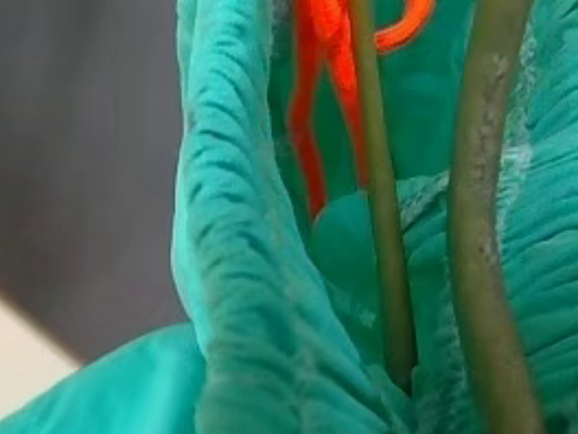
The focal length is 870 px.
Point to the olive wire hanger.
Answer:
[482, 272]

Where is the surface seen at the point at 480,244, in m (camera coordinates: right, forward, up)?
(0.021, 0.095, -0.003)

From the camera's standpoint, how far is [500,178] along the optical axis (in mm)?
104

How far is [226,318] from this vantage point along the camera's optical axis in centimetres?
8.4

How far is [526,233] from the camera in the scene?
0.323ft

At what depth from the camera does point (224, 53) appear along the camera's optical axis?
100 millimetres

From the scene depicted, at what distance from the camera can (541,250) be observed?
9.6 cm

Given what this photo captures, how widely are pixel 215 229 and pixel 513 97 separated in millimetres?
45

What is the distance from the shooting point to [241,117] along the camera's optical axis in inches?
3.84

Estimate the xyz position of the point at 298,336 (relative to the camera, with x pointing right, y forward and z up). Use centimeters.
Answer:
(0.1, 8.7, -1.2)

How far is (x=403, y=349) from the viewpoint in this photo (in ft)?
0.329

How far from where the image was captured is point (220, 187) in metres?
0.091

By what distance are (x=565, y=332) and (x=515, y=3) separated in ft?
0.142
